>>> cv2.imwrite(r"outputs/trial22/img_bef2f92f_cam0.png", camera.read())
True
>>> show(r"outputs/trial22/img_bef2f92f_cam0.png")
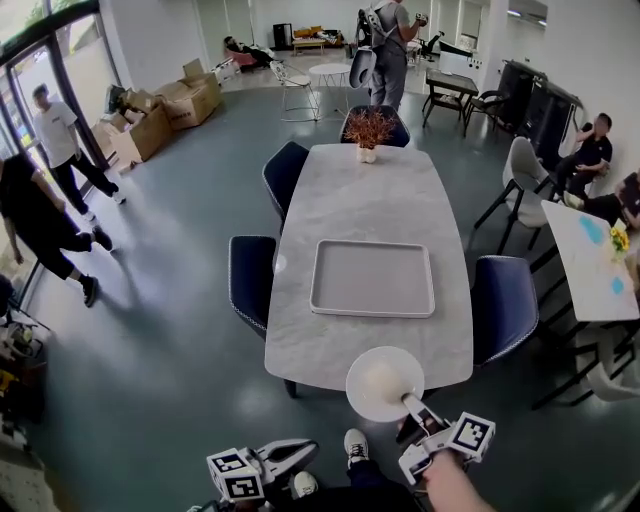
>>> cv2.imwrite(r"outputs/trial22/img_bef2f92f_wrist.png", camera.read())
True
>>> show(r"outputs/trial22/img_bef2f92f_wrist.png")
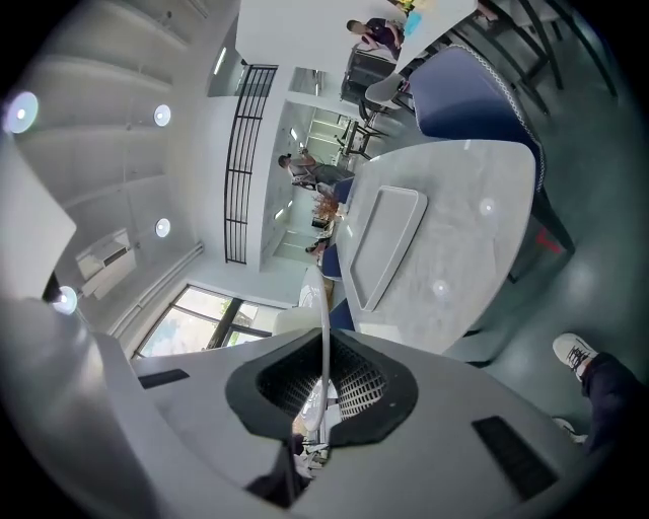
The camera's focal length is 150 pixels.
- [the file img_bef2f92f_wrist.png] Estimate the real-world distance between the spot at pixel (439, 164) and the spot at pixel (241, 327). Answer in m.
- 4.61 m.
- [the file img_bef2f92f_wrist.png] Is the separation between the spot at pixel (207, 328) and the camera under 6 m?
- Yep.
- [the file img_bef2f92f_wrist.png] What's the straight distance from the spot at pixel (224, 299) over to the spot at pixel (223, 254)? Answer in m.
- 1.68 m.
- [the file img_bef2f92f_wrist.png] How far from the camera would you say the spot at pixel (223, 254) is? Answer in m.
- 4.89 m.
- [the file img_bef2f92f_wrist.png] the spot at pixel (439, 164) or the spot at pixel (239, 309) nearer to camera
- The spot at pixel (439, 164).
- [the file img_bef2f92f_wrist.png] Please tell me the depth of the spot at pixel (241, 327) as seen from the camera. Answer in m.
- 3.52 m.
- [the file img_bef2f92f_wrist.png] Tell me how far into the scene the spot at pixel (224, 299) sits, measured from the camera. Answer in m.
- 4.12 m.
